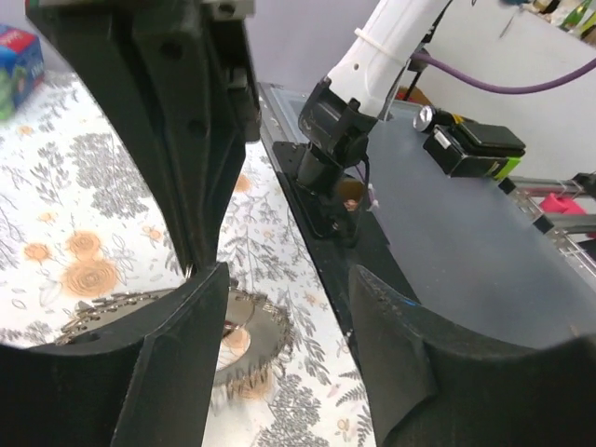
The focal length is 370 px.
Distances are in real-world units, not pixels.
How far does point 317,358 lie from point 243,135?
239 mm

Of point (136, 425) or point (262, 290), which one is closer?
point (136, 425)

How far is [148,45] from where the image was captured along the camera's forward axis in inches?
4.84

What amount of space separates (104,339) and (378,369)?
0.224ft

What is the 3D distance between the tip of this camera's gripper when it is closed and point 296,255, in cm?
29.0

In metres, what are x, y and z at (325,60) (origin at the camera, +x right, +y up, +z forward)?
(0.068, 0.328, 0.715)

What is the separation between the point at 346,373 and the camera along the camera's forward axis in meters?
0.354

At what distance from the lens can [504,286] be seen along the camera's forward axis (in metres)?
0.530

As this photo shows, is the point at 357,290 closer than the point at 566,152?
Yes

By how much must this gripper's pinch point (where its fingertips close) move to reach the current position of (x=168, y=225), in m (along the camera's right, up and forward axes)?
(-0.057, 0.018, 0.024)

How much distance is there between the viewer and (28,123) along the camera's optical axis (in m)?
0.442

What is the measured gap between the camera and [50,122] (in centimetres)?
45.6

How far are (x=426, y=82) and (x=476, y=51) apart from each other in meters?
0.390

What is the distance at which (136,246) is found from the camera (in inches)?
14.75

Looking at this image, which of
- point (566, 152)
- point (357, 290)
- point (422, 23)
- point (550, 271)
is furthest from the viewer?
point (566, 152)

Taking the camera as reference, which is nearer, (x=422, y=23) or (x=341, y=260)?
(x=422, y=23)

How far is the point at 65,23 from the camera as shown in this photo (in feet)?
0.397

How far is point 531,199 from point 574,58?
1.729 m

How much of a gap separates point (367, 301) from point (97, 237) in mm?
336

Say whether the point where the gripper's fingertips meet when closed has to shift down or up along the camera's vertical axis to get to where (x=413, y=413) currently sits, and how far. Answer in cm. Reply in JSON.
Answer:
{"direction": "down", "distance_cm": 1.9}

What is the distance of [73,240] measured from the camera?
1.165 feet

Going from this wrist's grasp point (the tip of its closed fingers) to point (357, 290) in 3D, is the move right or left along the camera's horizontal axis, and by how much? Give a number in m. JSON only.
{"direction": "right", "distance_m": 0.025}

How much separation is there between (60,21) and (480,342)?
15.5cm

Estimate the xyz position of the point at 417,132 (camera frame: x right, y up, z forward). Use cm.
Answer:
(27.9, 20.7, 80.1)

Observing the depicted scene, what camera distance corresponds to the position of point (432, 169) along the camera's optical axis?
709 mm

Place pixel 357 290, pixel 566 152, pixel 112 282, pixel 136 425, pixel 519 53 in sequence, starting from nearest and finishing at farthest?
pixel 136 425 < pixel 357 290 < pixel 112 282 < pixel 566 152 < pixel 519 53

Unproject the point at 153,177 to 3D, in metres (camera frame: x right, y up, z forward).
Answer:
(-0.061, 0.022, 0.162)
